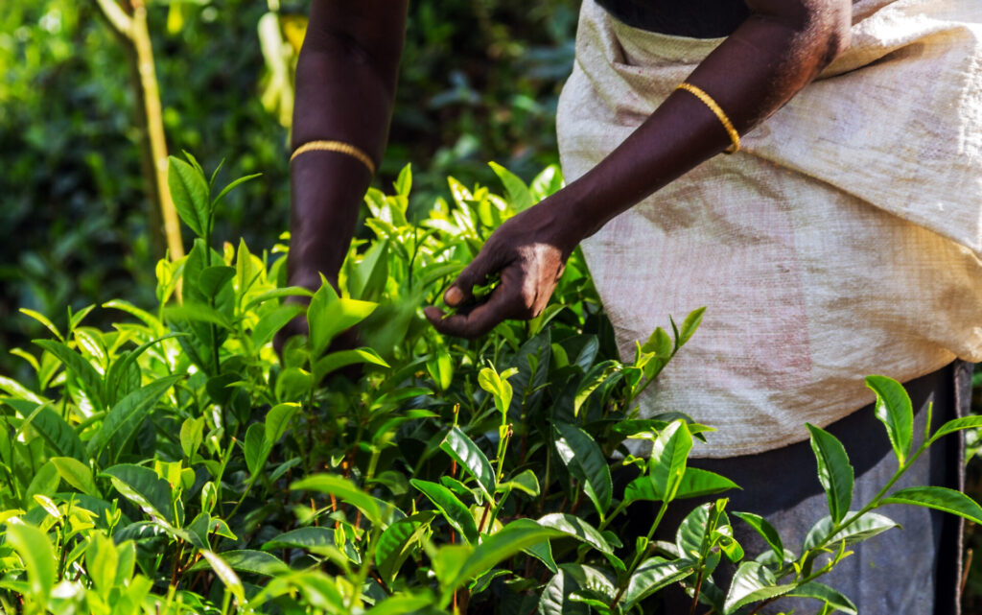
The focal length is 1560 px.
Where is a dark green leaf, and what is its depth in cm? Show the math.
Location: (832, 470)
Endpoints: (820, 427), (845, 515)
Span in pixels = √((845 - 820)² + (515 - 427)²) = 91 px
Physical span ≈ 6.4 cm
Distance = focal length × physical span / span in pixels = 1560 × 6.4 / 91 = 109.7 cm
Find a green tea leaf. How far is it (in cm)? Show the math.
Location: (499, 550)
Endpoints: (441, 583), (540, 526)
Span in pixels = √((540 - 441)² + (583 - 526)²) = 114 px
Physical span ≈ 6.7 cm
Distance = focal length × physical span / span in pixels = 1560 × 6.7 / 114 = 91.7 cm
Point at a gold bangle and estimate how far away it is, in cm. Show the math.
Location: (337, 149)
Endpoints: (297, 148), (374, 163)
Span in pixels = √((374 - 297)² + (163 - 148)²) = 78 px
Physical span ≈ 7.1 cm
Distance = focal length × physical span / span in pixels = 1560 × 7.1 / 78 = 142.0 cm
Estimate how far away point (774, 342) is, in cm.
124.7
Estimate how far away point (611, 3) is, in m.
1.340
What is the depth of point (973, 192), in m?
1.204
